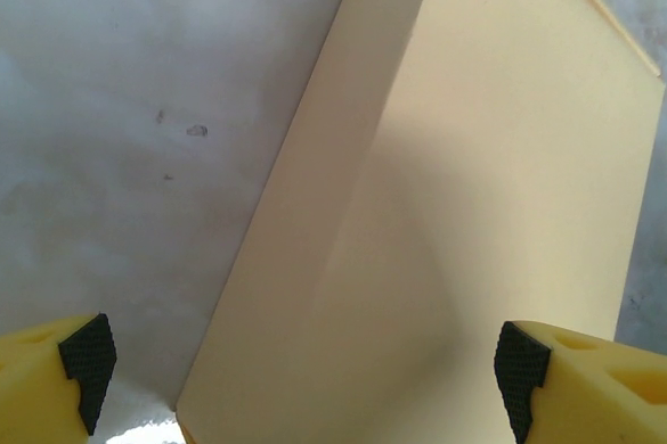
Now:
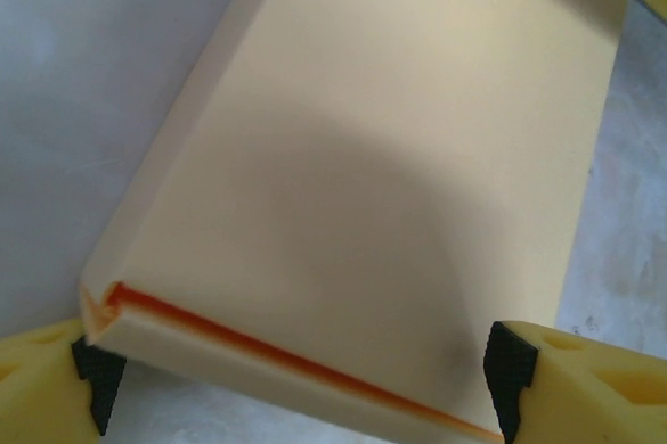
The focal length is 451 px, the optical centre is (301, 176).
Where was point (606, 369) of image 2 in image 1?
on the gripper
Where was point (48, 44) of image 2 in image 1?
[261, 107]
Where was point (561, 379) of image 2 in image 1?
on the gripper
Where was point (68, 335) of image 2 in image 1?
on the gripper
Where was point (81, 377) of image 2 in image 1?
on the gripper
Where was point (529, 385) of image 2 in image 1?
on the gripper
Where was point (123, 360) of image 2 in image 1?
on the gripper
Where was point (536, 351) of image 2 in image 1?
on the gripper
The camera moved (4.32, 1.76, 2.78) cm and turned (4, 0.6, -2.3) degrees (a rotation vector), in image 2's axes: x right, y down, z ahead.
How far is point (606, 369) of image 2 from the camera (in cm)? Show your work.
Match in image 1: it moves with the camera, so can't triangulate
Estimated depth ≈ 7.0 cm
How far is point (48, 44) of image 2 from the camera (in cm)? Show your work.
Match in image 1: (261, 107)
Lens distortion: small
Corrected for the turn = (261, 107) rotated by (-4, -0.6, 2.3) degrees = (259, 137)
Shift in x = 259 − 48 = 211 px
Pixels from centre = 259 − 301 = -42 px
Depth = (focal length × move right − pixels from centre × move ahead) / shift = (451 × 4.32 − (-42) × 2.78) / 211 = (1948.32 − (-116.76)) / 211 = 2065.08 / 211 = 9.8 cm
